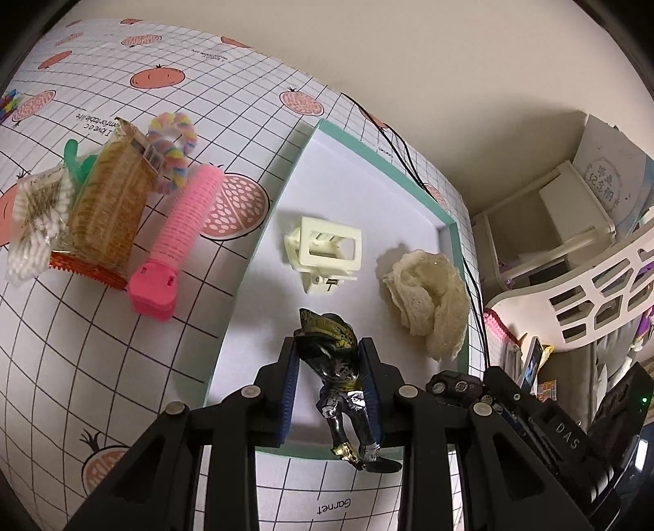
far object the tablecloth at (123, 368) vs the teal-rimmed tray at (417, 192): teal-rimmed tray
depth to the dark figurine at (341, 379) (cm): 11.6
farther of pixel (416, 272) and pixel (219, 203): pixel (416, 272)
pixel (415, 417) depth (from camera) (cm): 6.4
